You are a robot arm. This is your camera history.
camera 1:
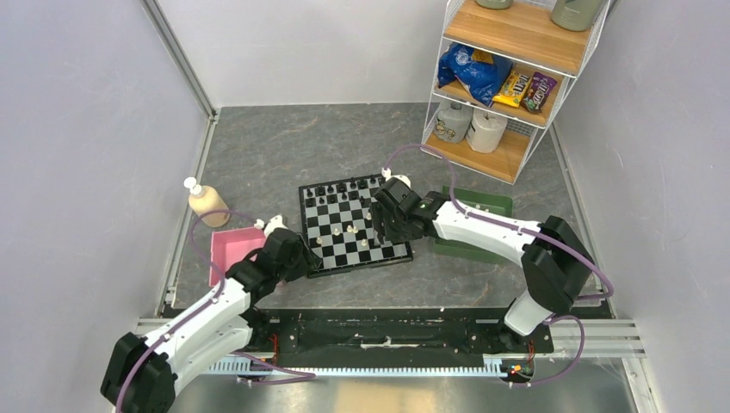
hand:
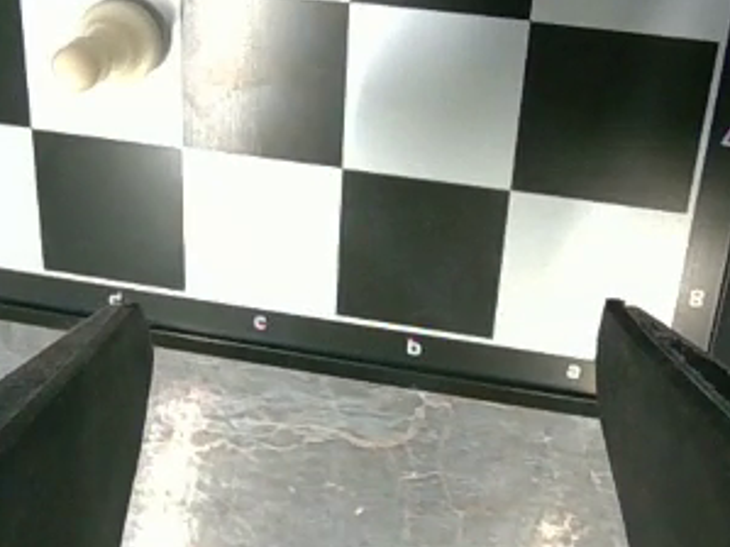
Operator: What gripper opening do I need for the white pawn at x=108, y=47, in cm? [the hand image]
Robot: 1.6cm
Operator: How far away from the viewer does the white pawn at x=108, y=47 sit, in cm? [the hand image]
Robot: 18.9cm
